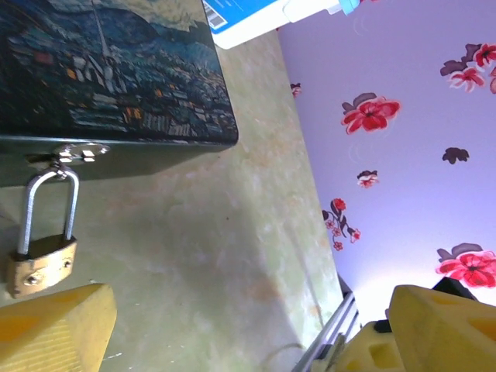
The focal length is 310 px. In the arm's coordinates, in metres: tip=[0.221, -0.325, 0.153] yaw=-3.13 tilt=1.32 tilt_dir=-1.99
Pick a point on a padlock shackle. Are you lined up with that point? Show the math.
Padlock shackle: pixel (50, 172)
Spot straight below the gripper: (24, 315)
Offset right in the picture ≈ -0.036 m (measured in the arm's xy plane; from this camera angle, the point appears right of the landing spot)
Offset up in the picture ≈ 0.048 m
Picture right, in the arm's axes = (cos(yaw), sin(yaw)) = (cos(-3.13), sin(-3.13)) = (-1.000, -0.012)
Picture up, in the arm's axes = (-sin(yaw), cos(yaw)) = (0.012, -1.000)
Move = offset right × picture right + offset up × picture up = -0.036 × (-1.000, -0.012) + 0.048 × (0.012, -1.000) = (0.037, -0.048) m
Goal = tip + move = (0.221, -0.325) + (0.037, -0.048) = (0.258, -0.373) m
Distance to move = √(0.037² + (-0.048)²) = 0.061 m
Lined up (within 0.02 m)? 0.061 ≥ 0.02, so no
